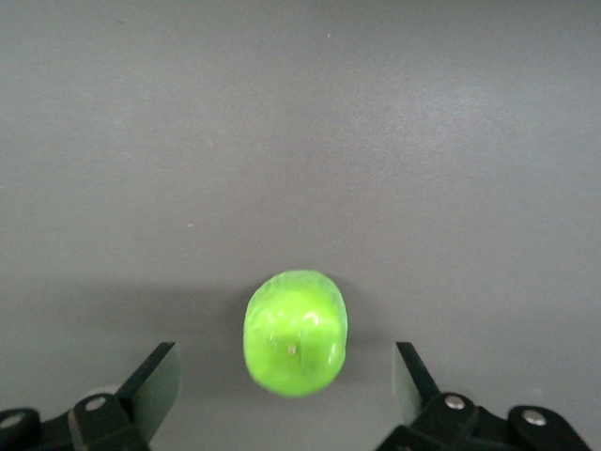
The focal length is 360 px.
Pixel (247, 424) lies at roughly 10.9 inches from the camera.
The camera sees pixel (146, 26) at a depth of 10.7 inches.
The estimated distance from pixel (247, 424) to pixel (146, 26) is 12.3 inches.
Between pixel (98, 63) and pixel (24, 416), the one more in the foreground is pixel (24, 416).
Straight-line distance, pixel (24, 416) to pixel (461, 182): 10.6 inches.
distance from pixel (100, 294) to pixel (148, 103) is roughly 5.9 inches
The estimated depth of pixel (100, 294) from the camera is 11.0 inches.
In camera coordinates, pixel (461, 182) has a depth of 10.5 inches.
